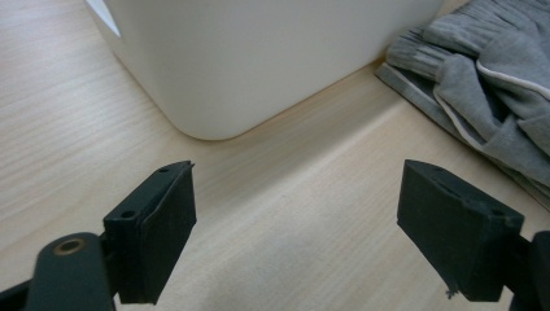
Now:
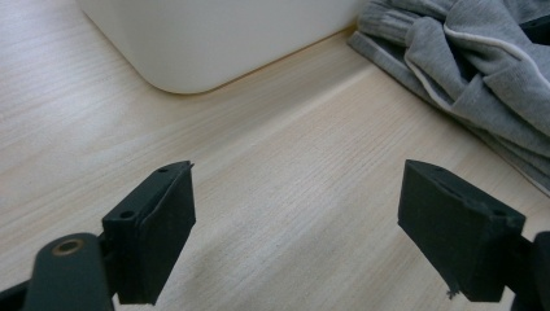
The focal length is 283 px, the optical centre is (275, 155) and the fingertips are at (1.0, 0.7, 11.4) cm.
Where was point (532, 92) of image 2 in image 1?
out of view
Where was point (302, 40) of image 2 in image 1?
[333, 77]
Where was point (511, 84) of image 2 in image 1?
[547, 131]
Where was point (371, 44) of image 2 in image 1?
[400, 77]
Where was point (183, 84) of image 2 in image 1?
[211, 130]
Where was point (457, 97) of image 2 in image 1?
[489, 139]
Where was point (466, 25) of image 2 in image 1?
[501, 63]
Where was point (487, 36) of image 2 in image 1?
[523, 79]
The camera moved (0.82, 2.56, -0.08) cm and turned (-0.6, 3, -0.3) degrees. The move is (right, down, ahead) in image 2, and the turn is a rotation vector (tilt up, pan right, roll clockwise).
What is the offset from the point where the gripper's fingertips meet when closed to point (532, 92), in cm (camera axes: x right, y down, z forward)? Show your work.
Match in image 1: out of view, so can't triangulate
Depth ≈ 15.0 cm
Right of the camera ≈ 13.8 cm
Down from the camera ≈ -3.4 cm
From the fingertips = (right, down, depth) − fingertips = (13.8, -3.4, 15.0) − (1.0, 0.7, 11.4) = (12.8, -4.1, 3.6) cm
Between the fingers? no
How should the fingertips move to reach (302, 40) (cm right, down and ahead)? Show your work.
Match in image 1: (333, 77)
Lens distortion: small
With the camera's turn undone = (333, 77) rotated by (0.6, -3, 0.3) degrees = (318, 75)
Shift in y = 75 − 40 = 35 px
Pixels from centre = 75 − 155 = -80 px
Depth = (focal length × move down − pixels from centre × move ahead) / shift = (283 × 2.56 − (-80) × (-0.08)) / 35 = (724.48 − 6.4) / 35 = 718.08 / 35 = 20.5 cm
Right of the camera = (x − centre x) × depth / focal length = (302 − 275) × 20.5 / 283 = 2.0 cm
Down from the camera = (y − centre y) × depth / focal length = (40 − 155) × 20.5 / 283 = -8.3 cm
From the fingertips = (right, down, depth) − fingertips = (2.0, -8.3, 20.5) − (1.0, 0.7, 11.4) = (1.0, -9.0, 9.1) cm
Between the fingers? no
